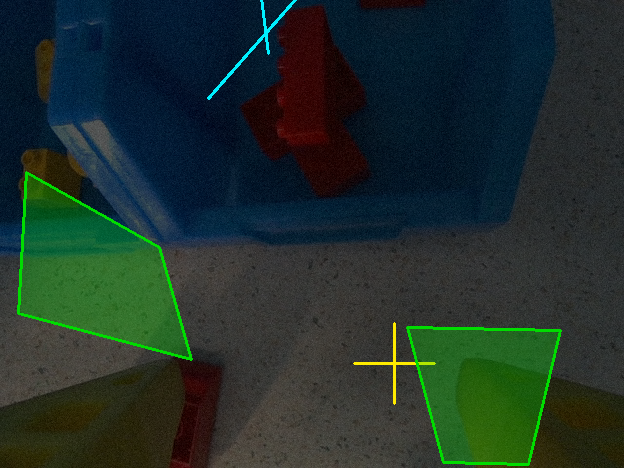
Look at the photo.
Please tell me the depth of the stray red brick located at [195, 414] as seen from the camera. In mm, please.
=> About 201mm.
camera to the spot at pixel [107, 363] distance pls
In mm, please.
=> About 241mm.
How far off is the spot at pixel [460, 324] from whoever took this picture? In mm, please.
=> About 200mm.
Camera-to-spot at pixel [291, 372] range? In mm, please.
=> About 216mm.
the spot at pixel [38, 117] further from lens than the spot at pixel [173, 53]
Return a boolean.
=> True
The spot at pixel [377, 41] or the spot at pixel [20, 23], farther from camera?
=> The spot at pixel [20, 23].
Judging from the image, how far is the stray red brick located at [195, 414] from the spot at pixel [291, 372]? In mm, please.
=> About 55mm.
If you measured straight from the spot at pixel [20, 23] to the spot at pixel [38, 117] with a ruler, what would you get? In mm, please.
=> About 63mm.
